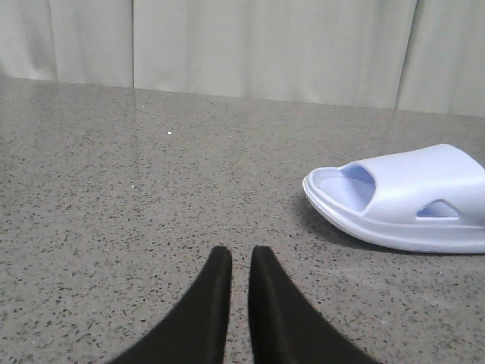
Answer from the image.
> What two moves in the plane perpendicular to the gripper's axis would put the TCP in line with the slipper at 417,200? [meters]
Right by 0.122 meters and down by 0.041 meters.
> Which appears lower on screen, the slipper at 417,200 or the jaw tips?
The jaw tips.
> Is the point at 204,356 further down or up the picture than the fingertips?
Down.
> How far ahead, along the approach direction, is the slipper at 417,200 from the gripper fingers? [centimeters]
Around 13.6 centimeters.
